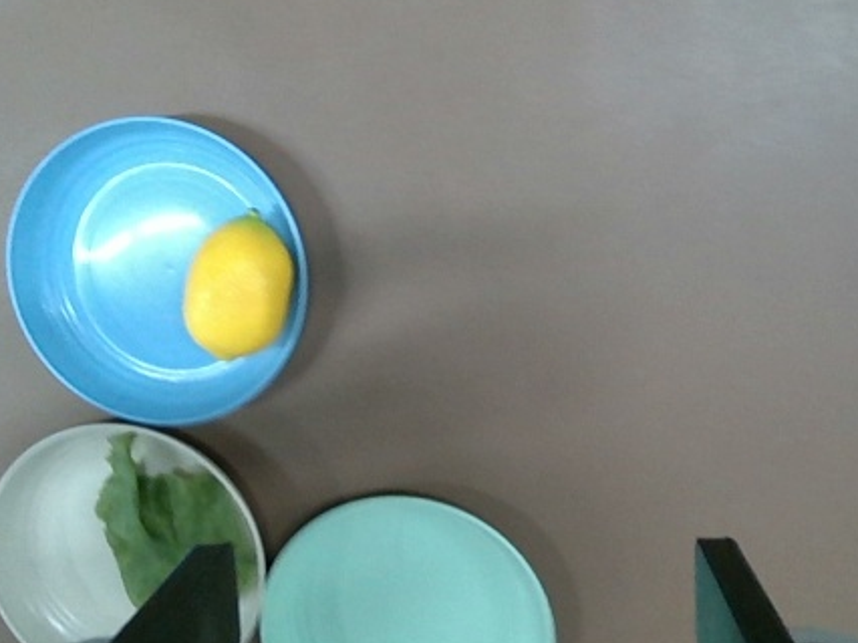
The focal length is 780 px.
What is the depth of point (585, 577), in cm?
52.9
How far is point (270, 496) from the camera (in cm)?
53.5
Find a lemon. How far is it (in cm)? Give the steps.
Location: (242, 287)
Endpoints: (193, 338), (285, 245)
Size in pixels = √((285 - 193)² + (338 - 245)²) = 131 px
True size ≈ 7.6 cm
Distance from the camera = focal length · true size / size in pixels = 780 · 7.6 / 131 = 45.3 cm
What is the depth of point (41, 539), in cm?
52.9
